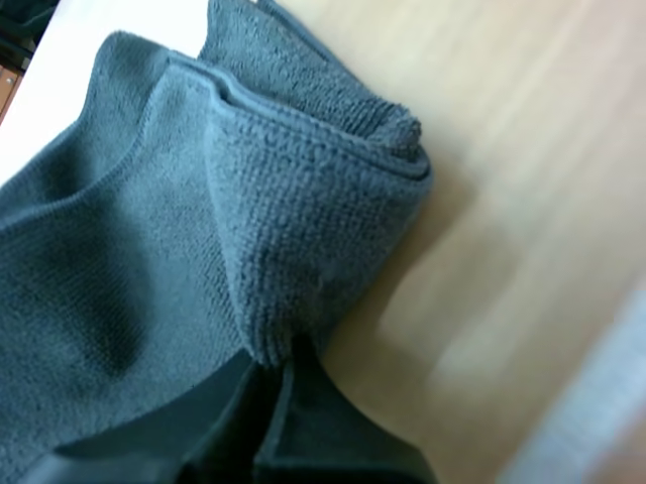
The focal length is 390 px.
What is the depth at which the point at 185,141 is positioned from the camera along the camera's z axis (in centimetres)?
17.4

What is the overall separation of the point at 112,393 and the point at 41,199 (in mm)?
111

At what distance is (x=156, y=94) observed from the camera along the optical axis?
182mm

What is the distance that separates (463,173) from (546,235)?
0.028 meters

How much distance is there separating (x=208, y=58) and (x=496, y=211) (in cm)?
14.0

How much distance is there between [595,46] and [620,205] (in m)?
0.042

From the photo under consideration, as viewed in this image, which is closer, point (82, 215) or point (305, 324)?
point (305, 324)

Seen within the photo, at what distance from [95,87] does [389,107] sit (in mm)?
164

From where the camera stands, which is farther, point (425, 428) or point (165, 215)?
point (165, 215)

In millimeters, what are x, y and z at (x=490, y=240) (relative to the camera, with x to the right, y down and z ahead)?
(42, -1, 101)

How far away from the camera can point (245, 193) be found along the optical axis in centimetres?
10.6

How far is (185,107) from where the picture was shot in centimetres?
17.4

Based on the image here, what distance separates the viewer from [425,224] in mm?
114

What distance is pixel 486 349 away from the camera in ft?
0.315

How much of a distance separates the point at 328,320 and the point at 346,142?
51 mm

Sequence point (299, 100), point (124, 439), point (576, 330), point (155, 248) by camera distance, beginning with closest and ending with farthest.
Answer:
point (124, 439) < point (576, 330) < point (299, 100) < point (155, 248)

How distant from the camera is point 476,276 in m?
0.101

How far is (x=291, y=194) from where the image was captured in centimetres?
10.1

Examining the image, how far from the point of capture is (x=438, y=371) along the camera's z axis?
10.2cm

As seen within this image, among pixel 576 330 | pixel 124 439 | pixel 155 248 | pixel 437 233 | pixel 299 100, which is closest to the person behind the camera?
pixel 124 439

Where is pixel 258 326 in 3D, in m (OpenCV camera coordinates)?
(-0.017, 0.020, 0.096)

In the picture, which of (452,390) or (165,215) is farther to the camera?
(165,215)

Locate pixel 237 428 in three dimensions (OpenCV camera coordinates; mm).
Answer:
(-15, 31, 66)
